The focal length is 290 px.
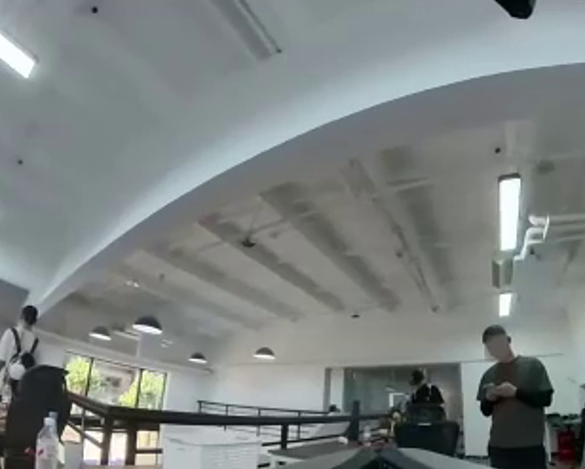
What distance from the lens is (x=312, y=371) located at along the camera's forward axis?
668.5 cm

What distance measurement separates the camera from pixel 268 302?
7.107m

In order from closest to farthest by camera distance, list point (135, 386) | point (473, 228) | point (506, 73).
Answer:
1. point (506, 73)
2. point (473, 228)
3. point (135, 386)

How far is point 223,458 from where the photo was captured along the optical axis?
835 mm

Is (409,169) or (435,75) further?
(409,169)

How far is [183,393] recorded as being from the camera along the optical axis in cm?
733.2

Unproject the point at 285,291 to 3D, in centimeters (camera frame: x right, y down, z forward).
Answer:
(-17.9, 129.7, 668.2)

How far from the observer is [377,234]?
165.83 inches

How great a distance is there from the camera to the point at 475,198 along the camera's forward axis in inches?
115.10

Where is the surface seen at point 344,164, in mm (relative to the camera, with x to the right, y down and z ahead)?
(486, -696, 2849)

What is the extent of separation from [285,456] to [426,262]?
359.2 cm

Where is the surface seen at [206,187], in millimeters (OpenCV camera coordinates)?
(-452, -253, 1592)

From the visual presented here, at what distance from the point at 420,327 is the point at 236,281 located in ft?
14.135

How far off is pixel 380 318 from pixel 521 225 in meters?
4.687

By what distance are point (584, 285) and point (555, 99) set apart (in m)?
4.648

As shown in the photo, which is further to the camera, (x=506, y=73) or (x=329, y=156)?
(x=329, y=156)

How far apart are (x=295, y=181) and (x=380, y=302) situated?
11.763 ft

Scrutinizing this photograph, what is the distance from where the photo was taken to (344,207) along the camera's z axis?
3859mm

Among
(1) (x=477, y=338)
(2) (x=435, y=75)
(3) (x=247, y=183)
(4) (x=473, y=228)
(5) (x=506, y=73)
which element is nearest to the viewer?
(5) (x=506, y=73)

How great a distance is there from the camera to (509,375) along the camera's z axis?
1.334 metres

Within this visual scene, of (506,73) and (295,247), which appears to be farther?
(295,247)

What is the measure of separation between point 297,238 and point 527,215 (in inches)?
133.54

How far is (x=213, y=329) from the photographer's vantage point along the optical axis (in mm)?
8211
